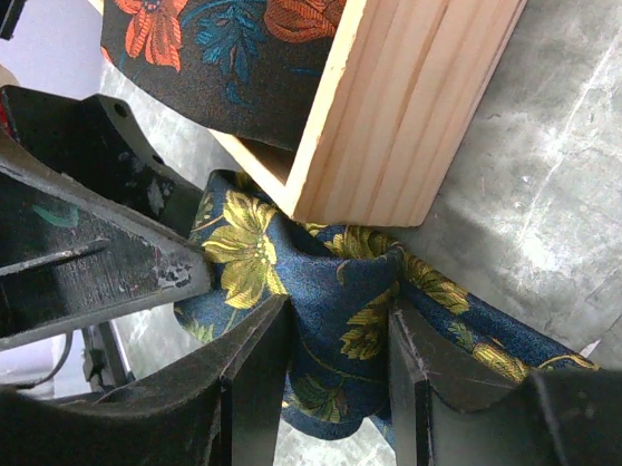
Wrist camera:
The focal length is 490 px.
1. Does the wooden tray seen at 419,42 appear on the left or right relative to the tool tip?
right
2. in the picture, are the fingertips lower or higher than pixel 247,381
higher
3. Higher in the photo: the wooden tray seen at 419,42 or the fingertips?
the wooden tray seen at 419,42
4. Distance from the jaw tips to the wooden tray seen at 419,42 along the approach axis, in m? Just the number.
0.026
